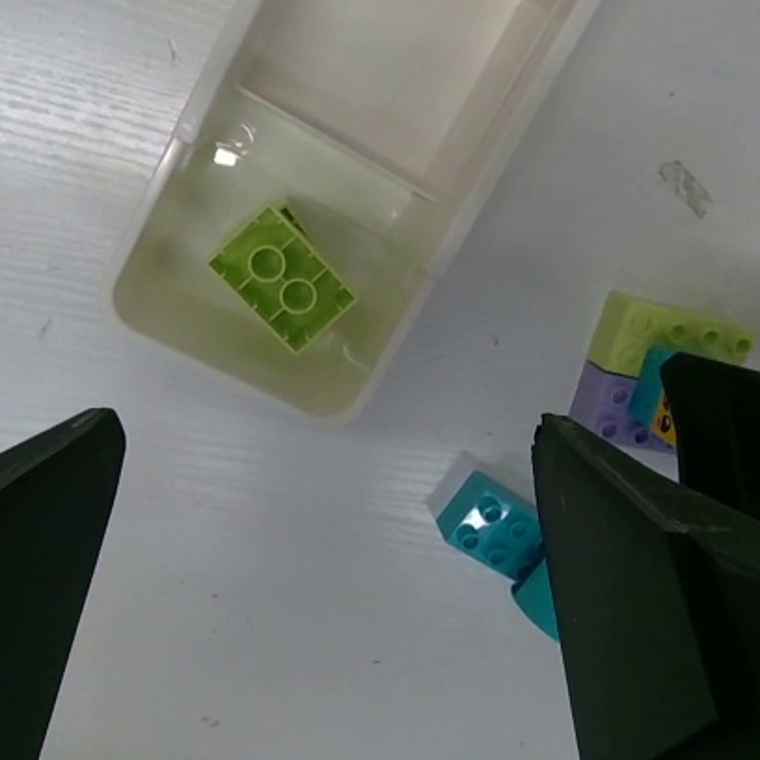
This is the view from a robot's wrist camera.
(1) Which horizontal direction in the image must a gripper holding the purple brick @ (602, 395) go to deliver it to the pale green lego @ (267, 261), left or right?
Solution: Left.
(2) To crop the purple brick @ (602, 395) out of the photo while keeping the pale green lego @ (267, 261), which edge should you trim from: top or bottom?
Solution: Bottom.
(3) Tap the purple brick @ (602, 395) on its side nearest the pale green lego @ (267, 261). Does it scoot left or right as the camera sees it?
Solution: Right.
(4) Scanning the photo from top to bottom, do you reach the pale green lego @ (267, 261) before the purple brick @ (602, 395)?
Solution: Yes.
